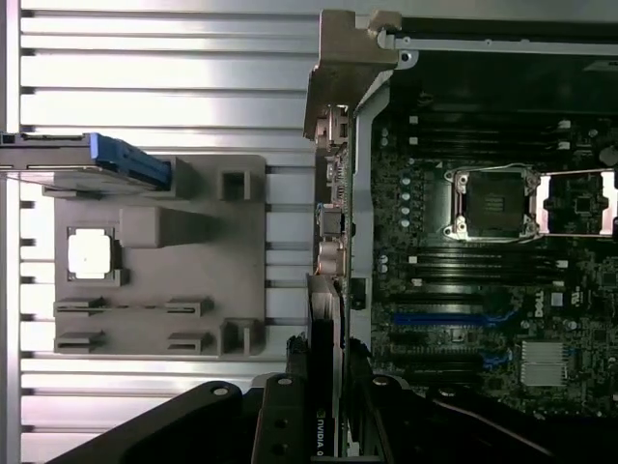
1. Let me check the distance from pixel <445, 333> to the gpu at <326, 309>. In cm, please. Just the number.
28.6
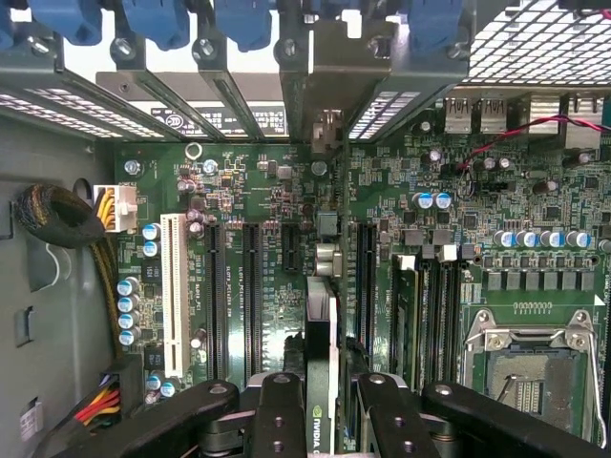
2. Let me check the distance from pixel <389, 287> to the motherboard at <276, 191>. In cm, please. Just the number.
8.1
